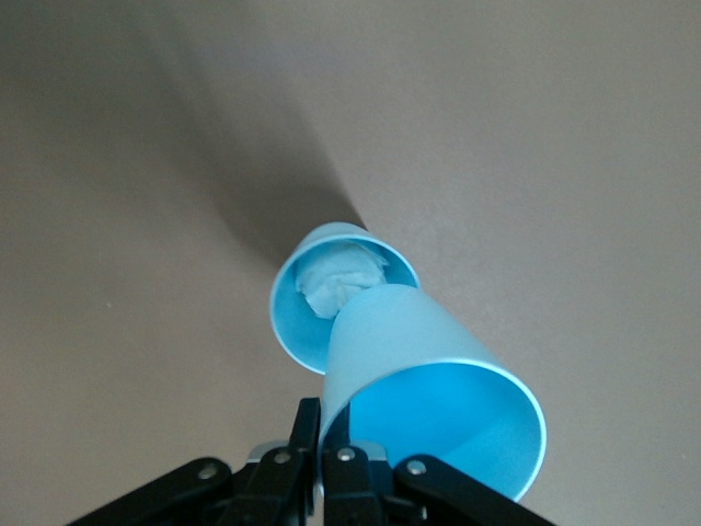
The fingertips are 13.5 cm off the tabletop.
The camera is 27.3 cm above the tabletop.
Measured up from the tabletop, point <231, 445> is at 0.0 cm.
